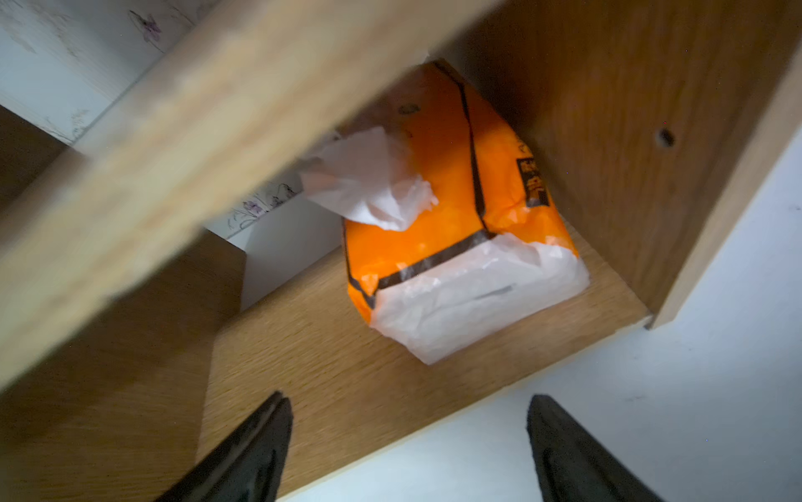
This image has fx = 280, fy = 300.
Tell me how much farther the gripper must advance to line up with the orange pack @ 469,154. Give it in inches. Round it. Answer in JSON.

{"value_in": 3}

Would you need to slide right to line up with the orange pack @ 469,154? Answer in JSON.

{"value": true}

